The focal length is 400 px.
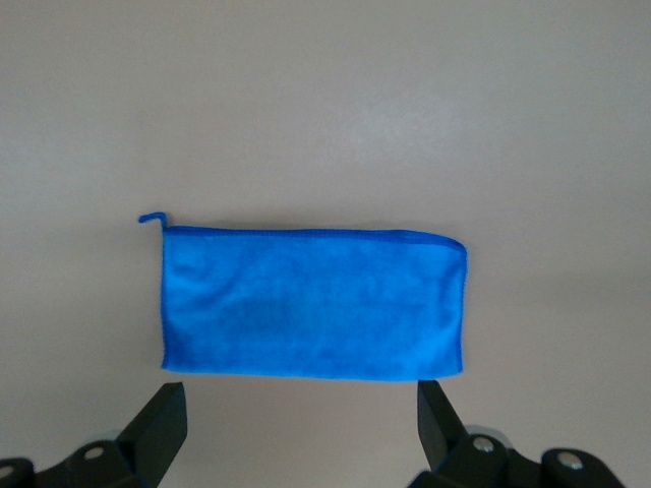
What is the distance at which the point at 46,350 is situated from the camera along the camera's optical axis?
0.398m

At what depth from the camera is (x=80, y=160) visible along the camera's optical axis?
1.186ft

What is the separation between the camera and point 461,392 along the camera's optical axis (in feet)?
1.294

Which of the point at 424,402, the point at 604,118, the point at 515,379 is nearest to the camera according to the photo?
the point at 424,402

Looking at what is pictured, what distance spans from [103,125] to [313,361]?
0.972 ft

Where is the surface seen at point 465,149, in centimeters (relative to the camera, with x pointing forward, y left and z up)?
(35.1, -12.3, 8.6)

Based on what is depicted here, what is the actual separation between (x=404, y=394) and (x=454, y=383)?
51 millimetres

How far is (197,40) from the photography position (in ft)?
1.113

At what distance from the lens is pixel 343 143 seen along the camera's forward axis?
0.353 m

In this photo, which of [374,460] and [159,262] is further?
[374,460]

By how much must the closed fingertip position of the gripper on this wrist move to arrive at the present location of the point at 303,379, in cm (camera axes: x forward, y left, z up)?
(23.3, 1.4, -7.6)

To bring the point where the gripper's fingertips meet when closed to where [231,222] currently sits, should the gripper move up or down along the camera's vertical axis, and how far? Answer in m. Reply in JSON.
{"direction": "up", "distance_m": 0.082}

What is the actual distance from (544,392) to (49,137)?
1.756 feet

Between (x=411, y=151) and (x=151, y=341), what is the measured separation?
313 millimetres

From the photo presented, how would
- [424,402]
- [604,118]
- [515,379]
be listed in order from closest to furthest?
[424,402]
[604,118]
[515,379]

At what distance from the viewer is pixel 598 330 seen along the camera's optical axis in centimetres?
37.8

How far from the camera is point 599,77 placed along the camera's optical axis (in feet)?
1.104

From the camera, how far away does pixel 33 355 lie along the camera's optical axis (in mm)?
399

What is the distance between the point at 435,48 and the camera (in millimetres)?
336

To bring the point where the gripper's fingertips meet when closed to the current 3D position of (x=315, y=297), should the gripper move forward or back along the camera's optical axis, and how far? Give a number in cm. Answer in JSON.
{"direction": "forward", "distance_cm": 21.4}

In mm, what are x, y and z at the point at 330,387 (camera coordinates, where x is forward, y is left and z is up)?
(397, -2, -144)

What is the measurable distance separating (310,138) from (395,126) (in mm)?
76

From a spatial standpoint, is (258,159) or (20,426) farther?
(20,426)

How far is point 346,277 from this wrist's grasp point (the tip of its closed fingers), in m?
0.213

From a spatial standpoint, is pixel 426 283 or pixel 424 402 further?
pixel 426 283

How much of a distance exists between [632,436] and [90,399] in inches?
22.00

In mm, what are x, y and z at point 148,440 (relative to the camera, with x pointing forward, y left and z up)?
(118, 54, -59)
